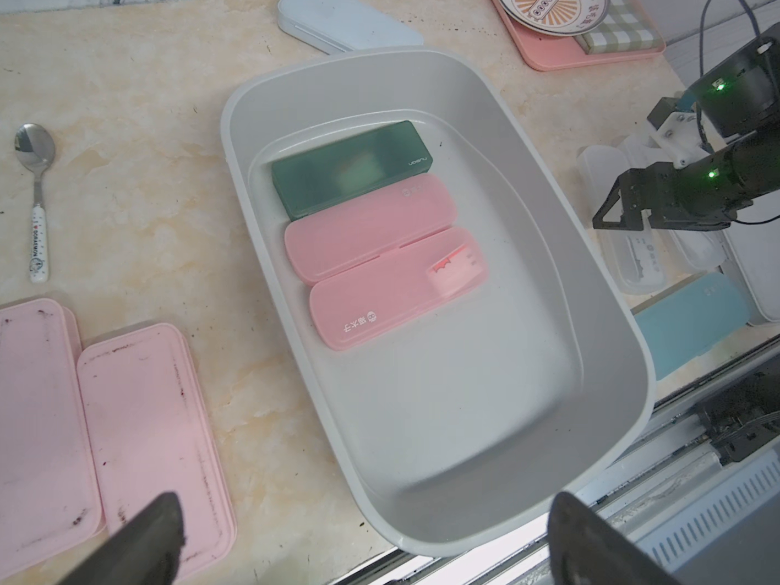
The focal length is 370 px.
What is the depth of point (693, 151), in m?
0.401
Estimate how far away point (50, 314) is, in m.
0.335
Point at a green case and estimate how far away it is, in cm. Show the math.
Location: (343, 169)
Endpoints: (277, 193), (421, 140)
Size in pixels = √((421 − 277)² + (193 − 140)²) = 153 px
Physical size ≈ 18.9 cm
Depth = focal length × physical size / size in pixels = 370 × 18.9 / 153 = 45.7 cm
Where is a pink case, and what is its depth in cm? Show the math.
Location: (398, 286)
Endpoints: (315, 324), (480, 250)
Size in pixels = √((480 − 315)² + (324 − 250)²) = 181 px
Physical size ≈ 20.8 cm
Depth = focal length × physical size / size in pixels = 370 × 20.8 / 181 = 42.5 cm
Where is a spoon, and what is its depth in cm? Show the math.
Location: (34, 146)
Endpoints: (31, 123), (48, 263)
Size in pixels = √((48 − 31)² + (263 − 123)²) = 141 px
Physical size ≈ 15.0 cm
Depth = focal length × physical size / size in pixels = 370 × 15.0 / 141 = 39.4 cm
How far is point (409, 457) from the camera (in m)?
0.366
